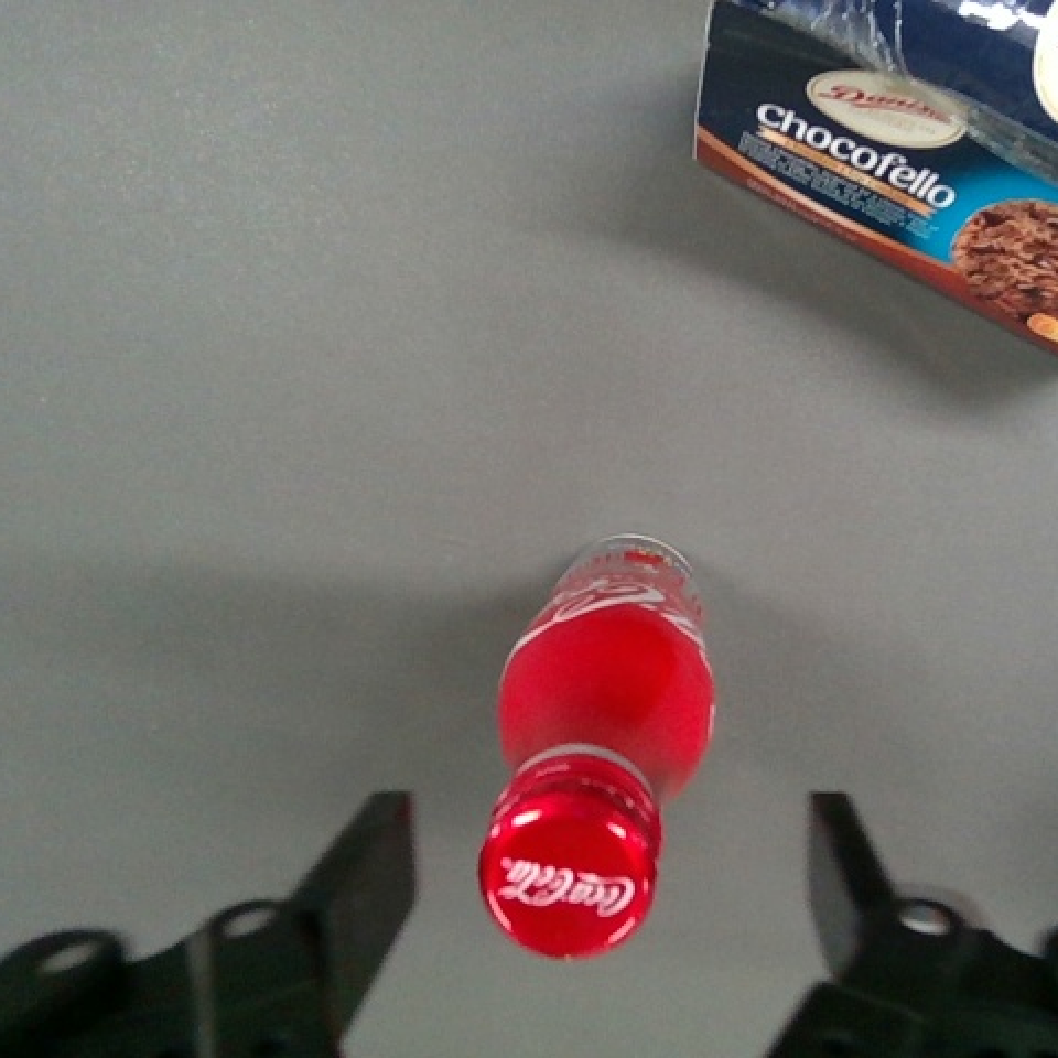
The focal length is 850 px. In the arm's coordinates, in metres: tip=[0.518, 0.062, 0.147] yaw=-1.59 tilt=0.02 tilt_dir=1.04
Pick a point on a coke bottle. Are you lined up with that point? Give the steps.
Coke bottle: pixel (602, 702)
Spot straight below the gripper: (600, 821)
Error right in the picture ≈ 0.000 m
Error up in the picture ≈ 0.019 m
Picture right, in the arm's axes = (cos(yaw), sin(yaw)) = (cos(-1.59), sin(-1.59)) = (-0.019, -1.000)
Picture up, in the arm's axes = (-sin(yaw), cos(yaw)) = (1.000, -0.019)
Move = error right · picture right + error up · picture up = 0.000 · (-0.019, -1.000) + 0.019 · (1.000, -0.019) = (0.019, 0.000) m
Goal = tip + move = (0.518, 0.062) + (0.019, 0.000) = (0.537, 0.062) m
Length of the move = √(0.019² + 0.000²) = 0.019 m
Lined up (within 0.02 m)? 0.019 < 0.02, so yes
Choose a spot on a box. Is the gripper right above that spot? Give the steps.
Box: pixel (1015, 175)
Spot straight below the gripper: (600, 821)
Error right in the picture ≈ 0.097 m
Error up in the picture ≈ 0.130 m
Picture right, in the arm's axes = (cos(yaw), sin(yaw)) = (cos(-1.59), sin(-1.59)) = (-0.019, -1.000)
Picture up, in the arm's axes = (-sin(yaw), cos(yaw)) = (1.000, -0.019)
Move = error right · picture right + error up · picture up = 0.097 · (-0.019, -1.000) + 0.130 · (1.000, -0.019) = (0.128, -0.099) m
Goal = tip + move = (0.518, 0.062) + (0.128, -0.099) = (0.646, -0.037) m
Length of the move = √(0.128² + (-0.099)²) = 0.162 m
Lined up (within 0.02 m)? 0.162 ≥ 0.02, so no
